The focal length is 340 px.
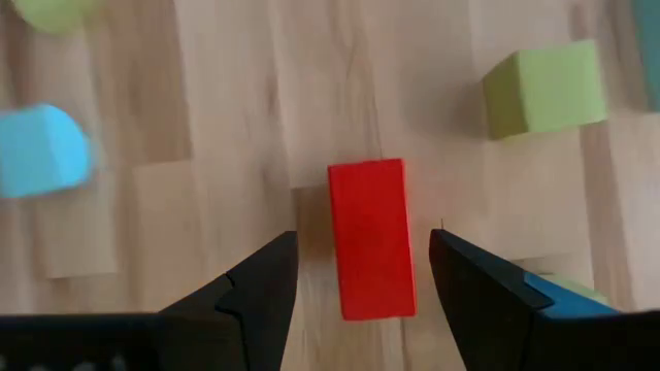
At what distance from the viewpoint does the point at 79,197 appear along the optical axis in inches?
6.60

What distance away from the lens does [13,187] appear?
146 mm

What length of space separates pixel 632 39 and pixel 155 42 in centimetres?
22.8

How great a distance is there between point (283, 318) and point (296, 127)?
3.90 inches

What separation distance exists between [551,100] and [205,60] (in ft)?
0.50

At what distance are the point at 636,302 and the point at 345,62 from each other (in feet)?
0.60

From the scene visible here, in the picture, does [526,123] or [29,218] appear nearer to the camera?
[526,123]

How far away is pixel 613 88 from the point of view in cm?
15.7

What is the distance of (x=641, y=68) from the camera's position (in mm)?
156

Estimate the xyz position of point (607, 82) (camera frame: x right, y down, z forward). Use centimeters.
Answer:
(12.8, -4.9, 15.7)

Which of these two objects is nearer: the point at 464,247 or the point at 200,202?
the point at 464,247

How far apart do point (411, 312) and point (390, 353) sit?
5.3cm

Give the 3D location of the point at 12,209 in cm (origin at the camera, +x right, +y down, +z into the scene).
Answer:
(-16.6, 1.2, 16.9)

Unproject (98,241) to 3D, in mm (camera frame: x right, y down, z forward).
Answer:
(-121, 28, 169)

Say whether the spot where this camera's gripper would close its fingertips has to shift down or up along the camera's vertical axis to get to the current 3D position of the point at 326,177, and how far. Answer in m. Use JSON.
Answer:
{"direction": "up", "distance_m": 0.022}

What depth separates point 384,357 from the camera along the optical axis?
167mm

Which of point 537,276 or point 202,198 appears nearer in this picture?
point 537,276

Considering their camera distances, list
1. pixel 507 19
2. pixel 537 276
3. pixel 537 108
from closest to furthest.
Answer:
pixel 537 276
pixel 537 108
pixel 507 19

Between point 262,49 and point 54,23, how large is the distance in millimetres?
104

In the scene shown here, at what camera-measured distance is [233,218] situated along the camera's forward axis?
0.17m

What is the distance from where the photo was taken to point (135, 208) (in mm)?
167

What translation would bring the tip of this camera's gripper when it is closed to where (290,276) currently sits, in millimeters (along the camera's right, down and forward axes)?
(-23, 7, -17)

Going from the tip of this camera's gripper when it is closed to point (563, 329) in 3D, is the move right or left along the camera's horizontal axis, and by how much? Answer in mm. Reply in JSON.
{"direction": "right", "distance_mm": 24}

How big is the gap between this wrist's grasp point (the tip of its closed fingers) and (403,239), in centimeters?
2.4

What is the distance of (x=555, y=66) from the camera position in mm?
126

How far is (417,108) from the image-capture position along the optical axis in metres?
0.16

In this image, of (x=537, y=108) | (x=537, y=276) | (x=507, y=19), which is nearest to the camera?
(x=537, y=276)
